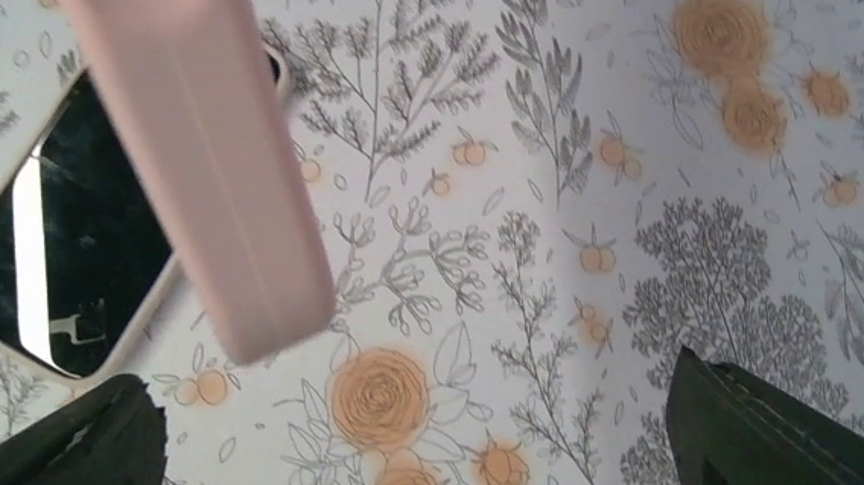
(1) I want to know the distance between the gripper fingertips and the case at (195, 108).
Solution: 6.4 cm.
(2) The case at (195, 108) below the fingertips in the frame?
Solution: No.
